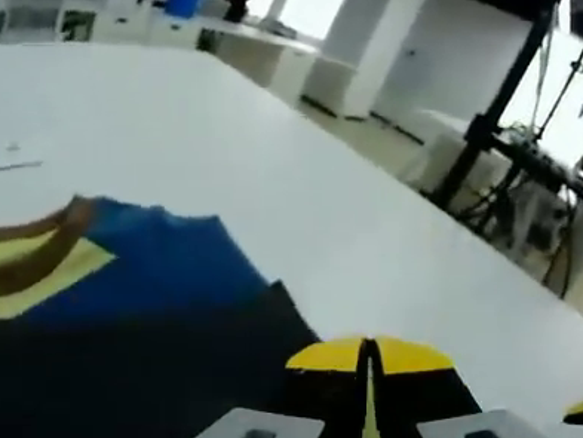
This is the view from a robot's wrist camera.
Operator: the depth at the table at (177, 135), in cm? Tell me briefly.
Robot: The z-distance from the camera to the table at (177, 135) is 34.0 centimetres.
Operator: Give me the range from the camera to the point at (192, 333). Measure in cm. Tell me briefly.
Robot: The point at (192, 333) sits 15.1 centimetres from the camera.
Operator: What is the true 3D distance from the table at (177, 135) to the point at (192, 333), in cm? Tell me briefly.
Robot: From the table at (177, 135) to the point at (192, 333) it is 25.4 centimetres.
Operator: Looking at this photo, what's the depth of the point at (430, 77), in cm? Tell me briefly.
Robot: The camera sees the point at (430, 77) at a depth of 401.6 centimetres.
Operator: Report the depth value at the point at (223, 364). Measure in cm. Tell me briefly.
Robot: The z-distance from the camera to the point at (223, 364) is 14.2 centimetres.
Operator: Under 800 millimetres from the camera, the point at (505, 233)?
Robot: nope
